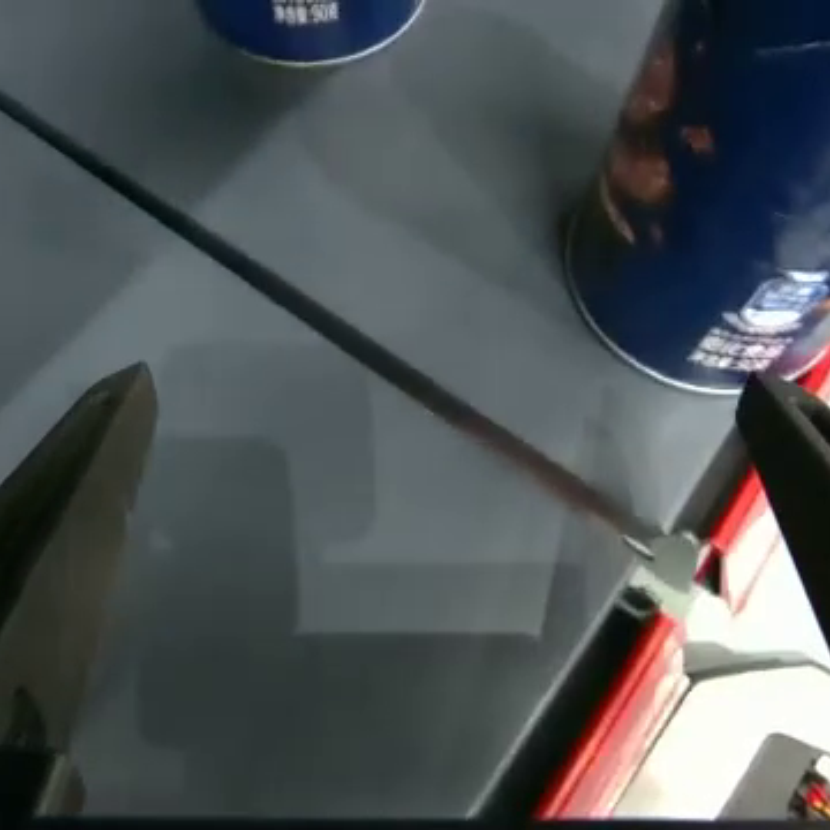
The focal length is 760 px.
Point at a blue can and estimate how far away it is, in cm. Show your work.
Location: (296, 33)
Edge pixels: (217, 33), (400, 33)
Size in the image = 400 − 217 = 183 px
Physical size ≈ 4.9 cm
Depth = focal length × physical size / size in the image = 760 × 4.9 / 183 = 20.3 cm
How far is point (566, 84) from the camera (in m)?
0.206
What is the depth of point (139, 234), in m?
0.189
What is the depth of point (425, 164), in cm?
19.6
